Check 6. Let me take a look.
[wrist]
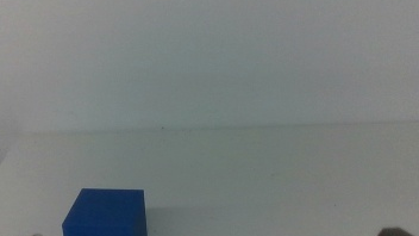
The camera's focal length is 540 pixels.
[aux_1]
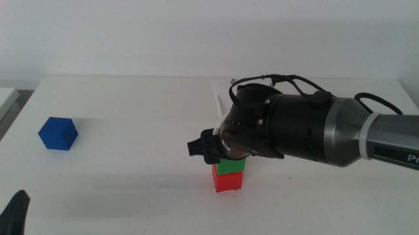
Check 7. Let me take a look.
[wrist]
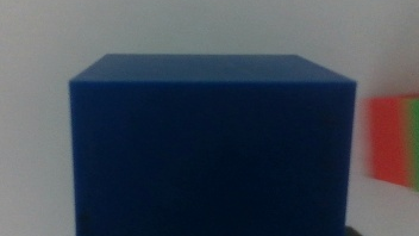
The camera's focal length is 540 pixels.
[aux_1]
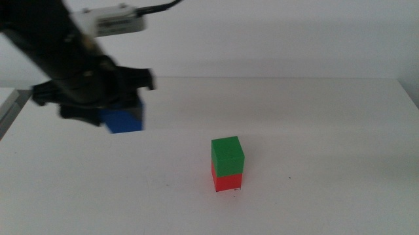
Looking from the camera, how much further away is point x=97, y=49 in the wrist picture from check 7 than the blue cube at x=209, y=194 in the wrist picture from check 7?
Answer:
~20.9 centimeters
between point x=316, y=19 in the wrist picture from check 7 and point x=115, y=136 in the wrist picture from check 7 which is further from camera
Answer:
point x=316, y=19 in the wrist picture from check 7
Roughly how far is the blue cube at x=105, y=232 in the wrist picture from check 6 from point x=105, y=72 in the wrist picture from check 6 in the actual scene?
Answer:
~27.3 centimeters
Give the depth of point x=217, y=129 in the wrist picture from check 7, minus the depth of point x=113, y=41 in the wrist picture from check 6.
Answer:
-49.6 centimeters
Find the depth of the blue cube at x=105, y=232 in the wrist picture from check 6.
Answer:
~38.0 centimeters
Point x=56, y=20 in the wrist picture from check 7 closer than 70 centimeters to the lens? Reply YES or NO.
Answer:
YES
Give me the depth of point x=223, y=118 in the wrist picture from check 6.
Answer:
~64.1 centimeters
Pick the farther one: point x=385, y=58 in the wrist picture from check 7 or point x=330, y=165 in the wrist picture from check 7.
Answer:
point x=385, y=58 in the wrist picture from check 7
